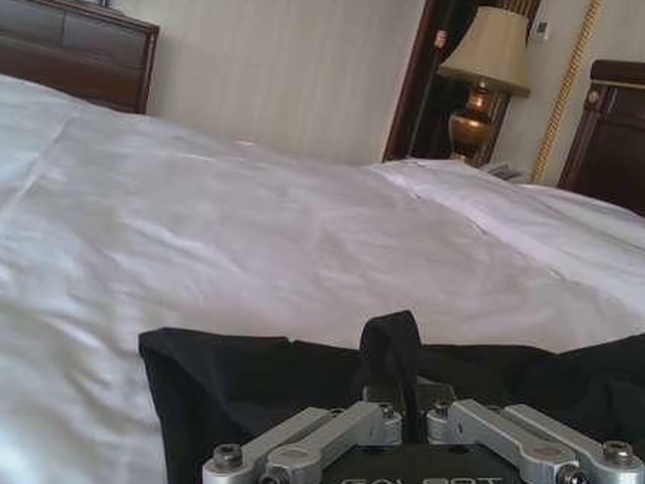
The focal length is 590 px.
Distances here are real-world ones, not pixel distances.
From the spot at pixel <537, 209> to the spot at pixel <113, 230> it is 95 cm.
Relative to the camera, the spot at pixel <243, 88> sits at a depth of 359 cm.
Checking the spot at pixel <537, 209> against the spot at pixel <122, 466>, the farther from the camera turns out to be the spot at pixel <537, 209>.
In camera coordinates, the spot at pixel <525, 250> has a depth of 113 cm.
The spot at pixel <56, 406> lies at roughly 33 cm from the camera.
